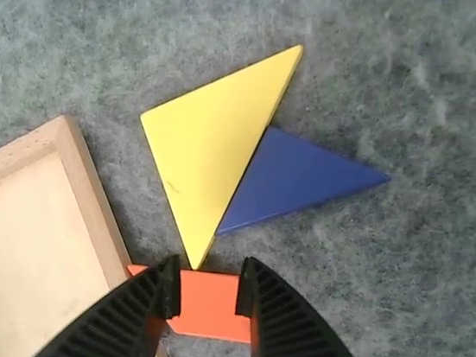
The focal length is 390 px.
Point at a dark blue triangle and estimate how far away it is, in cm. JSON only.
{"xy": [295, 176], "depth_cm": 14.7}
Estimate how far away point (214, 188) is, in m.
0.157
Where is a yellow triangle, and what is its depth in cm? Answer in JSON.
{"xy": [213, 146], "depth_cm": 15.6}
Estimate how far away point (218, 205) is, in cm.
15.7
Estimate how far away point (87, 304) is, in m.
0.180
